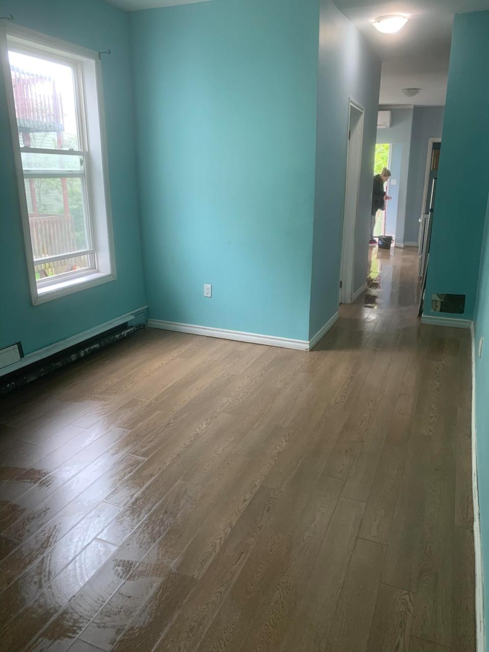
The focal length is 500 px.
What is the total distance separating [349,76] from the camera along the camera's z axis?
4.41 metres

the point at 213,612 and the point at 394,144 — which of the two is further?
the point at 394,144

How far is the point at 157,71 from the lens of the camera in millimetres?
4031

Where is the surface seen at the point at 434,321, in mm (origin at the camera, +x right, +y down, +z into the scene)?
(1805, -41, 4797)

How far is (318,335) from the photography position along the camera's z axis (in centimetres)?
432

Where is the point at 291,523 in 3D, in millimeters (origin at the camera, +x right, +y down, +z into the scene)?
(196, 829, 2117)

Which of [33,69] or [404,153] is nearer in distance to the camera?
[33,69]

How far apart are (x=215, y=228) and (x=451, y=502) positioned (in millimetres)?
2740

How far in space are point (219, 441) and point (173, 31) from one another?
3145 millimetres

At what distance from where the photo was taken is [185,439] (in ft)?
9.07

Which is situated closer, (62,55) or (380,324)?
(62,55)

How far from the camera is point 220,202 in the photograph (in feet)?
13.4

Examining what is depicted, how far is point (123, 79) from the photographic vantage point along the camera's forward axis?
4059 millimetres

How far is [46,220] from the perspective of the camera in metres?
3.58

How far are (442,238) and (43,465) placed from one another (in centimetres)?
379

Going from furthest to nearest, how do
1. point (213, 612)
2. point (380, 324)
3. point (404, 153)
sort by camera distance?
point (404, 153) → point (380, 324) → point (213, 612)

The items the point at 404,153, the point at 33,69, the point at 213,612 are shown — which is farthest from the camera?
the point at 404,153

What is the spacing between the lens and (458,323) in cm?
471

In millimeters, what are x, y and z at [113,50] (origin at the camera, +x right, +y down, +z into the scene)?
(-1011, -2130, 3900)

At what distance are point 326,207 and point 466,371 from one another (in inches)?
66.0

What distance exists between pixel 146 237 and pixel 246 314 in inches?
44.8

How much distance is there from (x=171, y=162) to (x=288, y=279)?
4.56 feet

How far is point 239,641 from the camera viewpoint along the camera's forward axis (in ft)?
5.22
